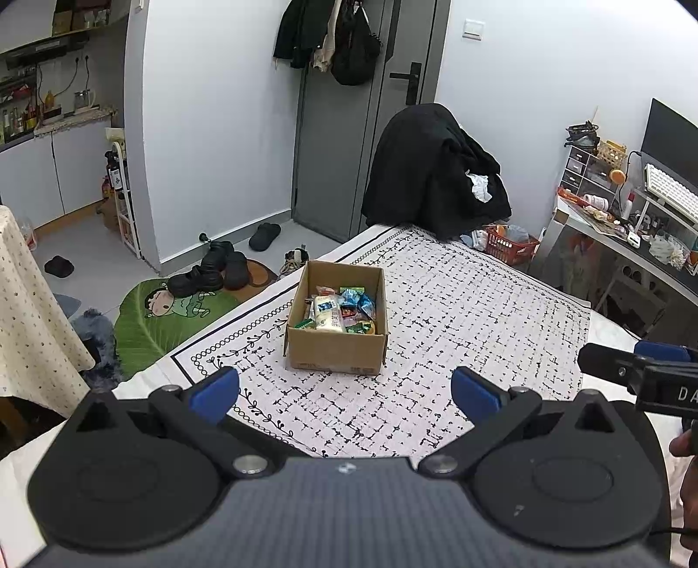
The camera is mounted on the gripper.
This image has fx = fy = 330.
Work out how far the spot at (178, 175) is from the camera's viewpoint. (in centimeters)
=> Somewhere near 126.8 cm.
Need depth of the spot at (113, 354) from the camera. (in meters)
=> The depth is 0.980 m.
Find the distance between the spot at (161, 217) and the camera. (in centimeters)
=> About 129.5 cm.
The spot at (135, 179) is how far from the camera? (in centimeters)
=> That's 119.6 cm.
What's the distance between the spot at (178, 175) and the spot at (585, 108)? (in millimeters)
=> The distance is about 1730 mm.
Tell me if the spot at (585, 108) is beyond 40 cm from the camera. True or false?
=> True
